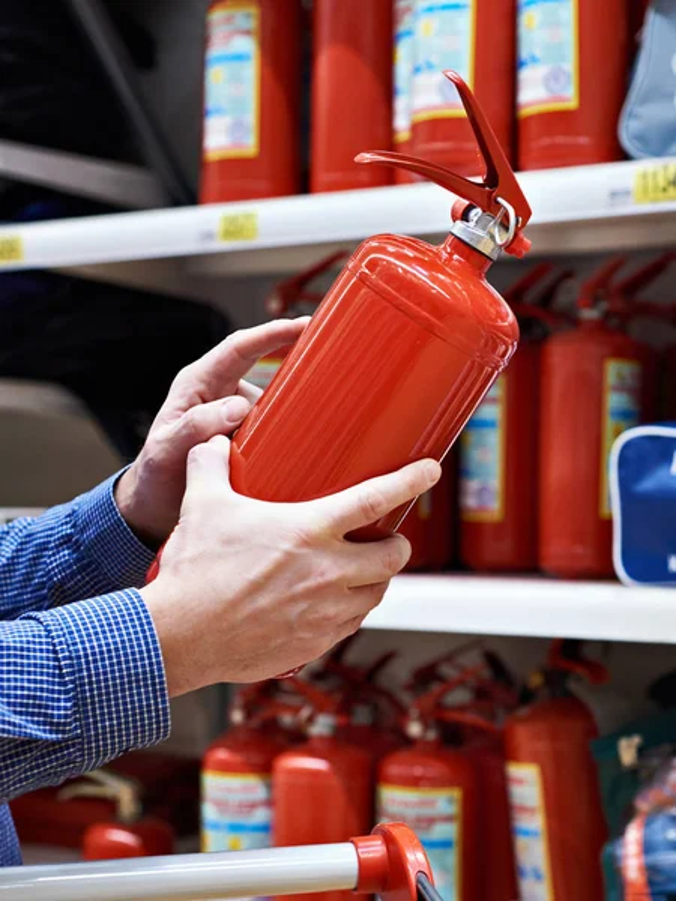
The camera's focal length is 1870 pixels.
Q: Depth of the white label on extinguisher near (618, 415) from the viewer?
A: About 163.6 centimetres.
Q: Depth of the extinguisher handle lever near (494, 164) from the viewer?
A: About 113.5 centimetres.
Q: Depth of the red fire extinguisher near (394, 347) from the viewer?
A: About 109.8 centimetres.
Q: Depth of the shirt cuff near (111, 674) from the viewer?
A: About 108.3 centimetres.
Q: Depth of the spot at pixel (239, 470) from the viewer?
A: About 113.3 centimetres.
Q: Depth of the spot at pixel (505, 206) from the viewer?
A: About 113.8 centimetres.
